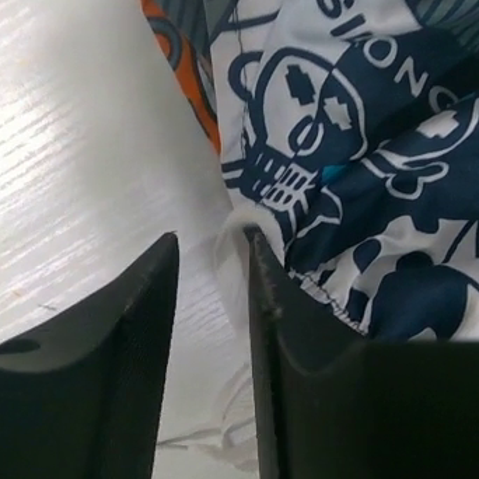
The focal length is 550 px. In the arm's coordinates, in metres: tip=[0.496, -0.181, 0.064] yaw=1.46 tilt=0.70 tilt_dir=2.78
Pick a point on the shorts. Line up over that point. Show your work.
Shorts: pixel (415, 121)
Where the gripper would land: (188, 200)
Gap right in the image ≈ 0.077 m
Gap up in the image ≈ 0.029 m
Image right, in the arm's axes = (cos(yaw), sin(yaw)) = (cos(1.46), sin(1.46)) = (0.111, 0.994)
Image up, in the arm's axes = (-sin(yaw), cos(yaw)) = (-0.994, 0.111)
Move = gap right × image right + gap up × image up = 0.077 × (0.111, 0.994) + 0.029 × (-0.994, 0.111) = (-0.020, 0.080) m
New position = tip + move = (0.496, -0.181) + (-0.020, 0.080) = (0.476, -0.101) m
Distance to move = √((-0.020)² + 0.080²) = 0.082 m
Lined up before moving (within 0.02 m)? 0.082 ≥ 0.02, so no
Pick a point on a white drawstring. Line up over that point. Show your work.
White drawstring: pixel (205, 440)
Where the gripper would land: (188, 200)
Gap right in the image ≈ 0.006 m
Gap up in the image ≈ -0.102 m
Image right, in the arm's axes = (cos(yaw), sin(yaw)) = (cos(1.46), sin(1.46)) = (0.111, 0.994)
Image up, in the arm's axes = (-sin(yaw), cos(yaw)) = (-0.994, 0.111)
Move = gap right × image right + gap up × image up = 0.006 × (0.111, 0.994) + (-0.102) × (-0.994, 0.111) = (0.102, -0.005) m
New position = tip + move = (0.496, -0.181) + (0.102, -0.005) = (0.598, -0.186) m
Distance to move = √(0.102² + (-0.005)²) = 0.102 m
Lined up before moving (within 0.02 m)? 0.102 ≥ 0.02, so no
